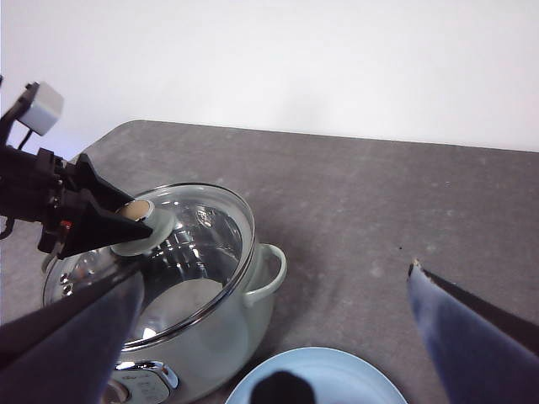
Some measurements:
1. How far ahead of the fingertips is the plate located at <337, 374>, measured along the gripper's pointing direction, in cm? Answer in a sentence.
Along where the gripper points, the separation between its tips and the plate located at <337, 374> is 20.5 cm.
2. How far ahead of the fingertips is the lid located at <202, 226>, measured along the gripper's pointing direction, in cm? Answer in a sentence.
Along where the gripper points, the separation between its tips and the lid located at <202, 226> is 34.3 cm.
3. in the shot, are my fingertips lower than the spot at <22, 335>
No.
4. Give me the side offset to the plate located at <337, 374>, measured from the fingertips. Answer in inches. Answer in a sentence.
The lateral offset of the plate located at <337, 374> from the gripper fingertips is 2.6 in right.
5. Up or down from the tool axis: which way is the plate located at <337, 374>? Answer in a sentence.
For pointing at the plate located at <337, 374>, the required vertical shift in the gripper's own frame is down.
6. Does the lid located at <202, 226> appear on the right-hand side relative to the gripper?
no
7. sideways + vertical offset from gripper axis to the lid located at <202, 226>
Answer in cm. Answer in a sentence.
The in-plane displacement from the gripper axis to the lid located at <202, 226> amounts to 9.7 cm left and 14.2 cm down.
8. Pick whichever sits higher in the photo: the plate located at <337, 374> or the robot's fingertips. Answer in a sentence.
The robot's fingertips are higher in the photo.
